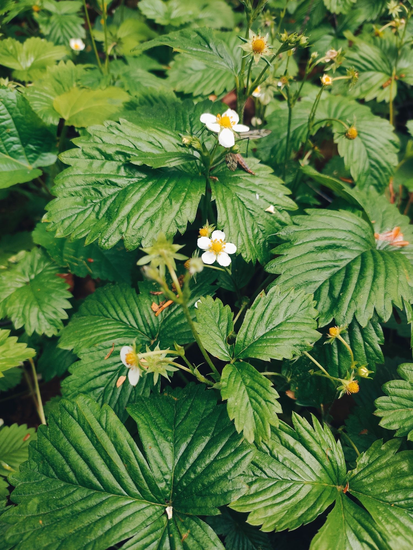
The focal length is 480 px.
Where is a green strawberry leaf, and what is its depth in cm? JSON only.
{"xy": [250, 400], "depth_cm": 13.6}
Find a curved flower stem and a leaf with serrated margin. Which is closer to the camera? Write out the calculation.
Curved flower stem: pixel (37, 392), depth ≈ 19.0 cm
Leaf with serrated margin: pixel (278, 325), depth ≈ 15.0 cm
Compare the depths: 15.0 < 19.0
Answer: leaf with serrated margin
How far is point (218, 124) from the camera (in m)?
0.16
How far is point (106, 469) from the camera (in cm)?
14.5
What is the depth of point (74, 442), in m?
0.15
